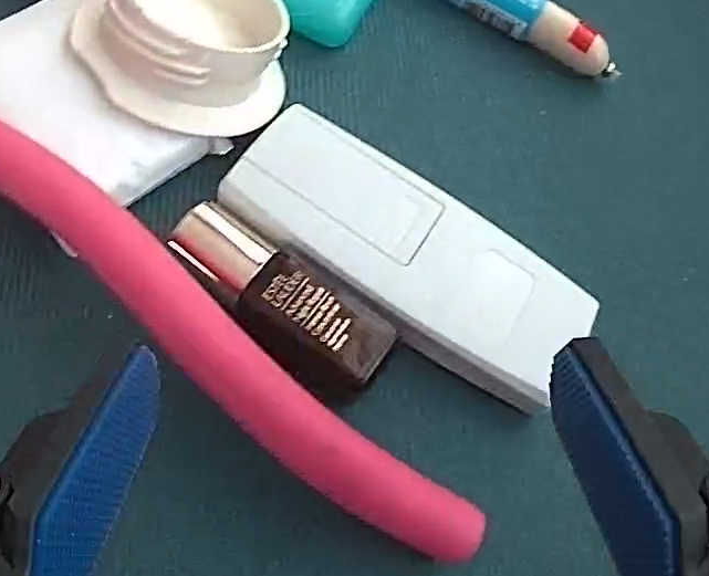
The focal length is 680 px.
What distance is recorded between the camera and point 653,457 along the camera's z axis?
8.4 cm

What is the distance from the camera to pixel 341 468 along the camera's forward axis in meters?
0.141

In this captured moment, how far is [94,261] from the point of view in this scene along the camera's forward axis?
14.3cm

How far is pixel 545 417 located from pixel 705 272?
0.083 m

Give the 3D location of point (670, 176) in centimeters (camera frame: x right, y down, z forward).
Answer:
(11.3, -3.7, 22.2)

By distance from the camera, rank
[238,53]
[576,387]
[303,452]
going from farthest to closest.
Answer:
[238,53] → [303,452] → [576,387]

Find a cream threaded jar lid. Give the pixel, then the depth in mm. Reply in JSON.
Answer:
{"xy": [190, 37], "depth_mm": 154}

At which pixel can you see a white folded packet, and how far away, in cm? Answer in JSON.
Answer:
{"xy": [52, 108], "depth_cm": 16.1}

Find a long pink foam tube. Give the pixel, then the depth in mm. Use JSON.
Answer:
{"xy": [141, 274], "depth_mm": 141}

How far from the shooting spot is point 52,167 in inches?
5.64

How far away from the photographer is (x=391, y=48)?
0.712ft

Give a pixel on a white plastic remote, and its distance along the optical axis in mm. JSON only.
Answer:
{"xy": [406, 252], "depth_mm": 172}

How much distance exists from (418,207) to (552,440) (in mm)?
73

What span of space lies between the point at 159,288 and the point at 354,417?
59 mm

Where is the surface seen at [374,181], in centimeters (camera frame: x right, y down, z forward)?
(0.5, -2.8, 17.9)

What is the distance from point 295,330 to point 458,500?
0.055 m

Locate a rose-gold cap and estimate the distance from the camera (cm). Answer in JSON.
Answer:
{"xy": [225, 241], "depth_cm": 16.2}

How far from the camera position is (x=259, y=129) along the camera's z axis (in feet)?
0.636

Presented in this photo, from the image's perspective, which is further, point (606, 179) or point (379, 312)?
point (606, 179)

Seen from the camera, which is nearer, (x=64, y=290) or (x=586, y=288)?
(x=64, y=290)

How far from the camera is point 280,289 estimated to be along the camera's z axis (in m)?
0.158

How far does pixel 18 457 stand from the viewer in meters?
0.083
